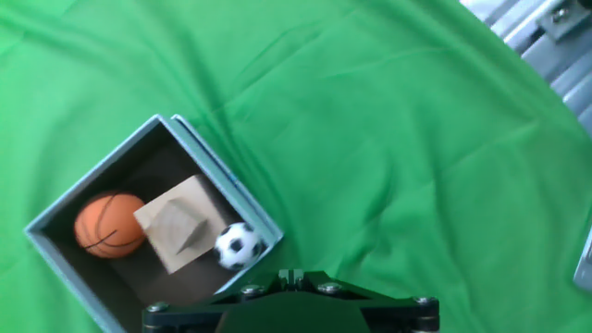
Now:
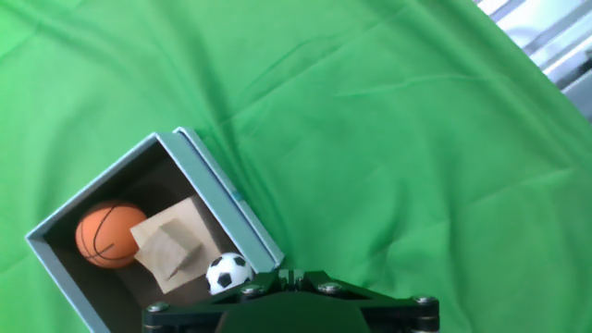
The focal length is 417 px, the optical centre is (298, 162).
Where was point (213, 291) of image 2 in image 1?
[224, 261]
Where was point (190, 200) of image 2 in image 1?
[194, 178]
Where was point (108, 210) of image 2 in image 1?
[109, 198]
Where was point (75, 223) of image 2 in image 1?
[74, 215]
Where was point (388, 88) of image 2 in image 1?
[367, 66]
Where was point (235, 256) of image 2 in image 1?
[243, 224]
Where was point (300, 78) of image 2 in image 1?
[286, 63]
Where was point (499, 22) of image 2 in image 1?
[461, 0]
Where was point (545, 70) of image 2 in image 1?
[504, 39]
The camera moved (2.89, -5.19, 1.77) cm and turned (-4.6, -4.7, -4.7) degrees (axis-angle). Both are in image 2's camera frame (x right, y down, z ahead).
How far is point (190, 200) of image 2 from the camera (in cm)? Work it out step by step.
In image 1: (194, 178)
Lens distortion: small
Corrected for the turn = (194, 178) rotated by (4.6, 4.7, 4.7) degrees = (230, 137)
Parallax in y = 137 - 200 = -63 px
Pixels from centre = 137 - 162 = -25 px
Depth = (focal length * move down - pixels from centre * move ahead) / parallax = (417 * (-5.19) - (-25) * 1.77) / (-63) = (-2164.23 - (-44.25)) / (-63) = -2119.98 / (-63) = 33.7 cm
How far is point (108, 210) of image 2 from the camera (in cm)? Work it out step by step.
In image 1: (109, 198)
Lens distortion: small
Corrected for the turn = (109, 198) rotated by (4.6, 4.7, 4.7) degrees = (148, 150)
Parallax in y = 150 - 210 = -60 px
Pixels from centre = 150 - 162 = -12 px
Depth = (focal length * move down - pixels from centre * move ahead) / parallax = (417 * (-5.19) - (-12) * 1.77) / (-60) = (-2164.23 - (-21.24)) / (-60) = -2142.99 / (-60) = 35.7 cm
